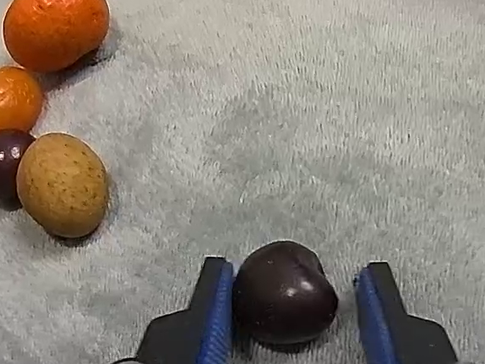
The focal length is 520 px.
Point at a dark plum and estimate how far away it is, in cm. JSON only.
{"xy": [283, 291], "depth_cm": 11.2}
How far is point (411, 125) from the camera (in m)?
0.15
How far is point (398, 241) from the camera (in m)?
0.13
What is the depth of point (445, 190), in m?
0.14
